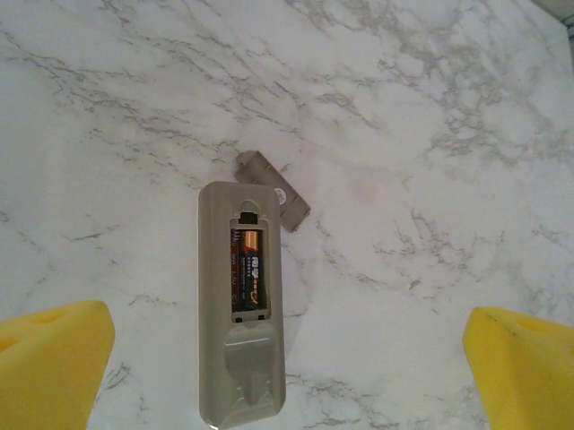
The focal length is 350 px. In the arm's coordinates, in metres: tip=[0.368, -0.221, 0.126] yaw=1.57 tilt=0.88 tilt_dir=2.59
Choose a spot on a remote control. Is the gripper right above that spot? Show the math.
Remote control: at (215, 296)
Spot straight below the gripper: (176, 302)
Gap right in the picture ≈ 0.014 m
Gap up in the picture ≈ 0.004 m
Picture right, in the arm's axes = (cos(yaw), sin(yaw)) = (cos(1.57), sin(1.57)) = (0.001, 1.000)
Picture up, in the arm's axes = (-sin(yaw), cos(yaw)) = (-1.000, 0.001)
Move = gap right * picture right + gap up * picture up = 0.014 * (0.001, 1.000) + 0.004 * (-1.000, 0.001) = (-0.004, 0.014) m
Goal = tip + move = (0.368, -0.221) + (-0.004, 0.014) = (0.364, -0.207) m
Distance to move = sqrt((-0.004)^2 + 0.014^2) = 0.015 m
Lined up (within 0.02 m)? 0.015 < 0.02, so yes
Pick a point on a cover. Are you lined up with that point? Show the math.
Cover: at (291, 205)
Spot straight below the gripper: (176, 302)
Gap right in the picture ≈ 0.072 m
Gap up in the picture ≈ 0.063 m
Picture right, in the arm's axes = (cos(yaw), sin(yaw)) = (cos(1.57), sin(1.57)) = (0.001, 1.000)
Picture up, in the arm's axes = (-sin(yaw), cos(yaw)) = (-1.000, 0.001)
Move = gap right * picture right + gap up * picture up = 0.072 * (0.001, 1.000) + 0.063 * (-1.000, 0.001) = (-0.063, 0.072) m
Goal = tip + move = (0.368, -0.221) + (-0.063, 0.072) = (0.305, -0.149) m
Distance to move = sqrt((-0.063)^2 + 0.072^2) = 0.096 m
Lined up (within 0.02 m)? 0.096 >= 0.02, so no
